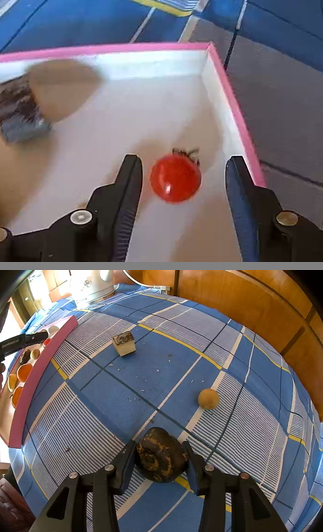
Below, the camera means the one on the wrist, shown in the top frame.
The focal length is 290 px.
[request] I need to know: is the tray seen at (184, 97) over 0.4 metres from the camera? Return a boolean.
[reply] False
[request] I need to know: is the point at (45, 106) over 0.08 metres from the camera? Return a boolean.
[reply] True
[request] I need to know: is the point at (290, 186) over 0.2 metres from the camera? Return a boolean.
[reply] False
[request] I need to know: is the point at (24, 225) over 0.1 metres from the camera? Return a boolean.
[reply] True
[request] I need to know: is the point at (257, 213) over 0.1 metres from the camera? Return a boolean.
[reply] False
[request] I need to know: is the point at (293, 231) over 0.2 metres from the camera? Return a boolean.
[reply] False
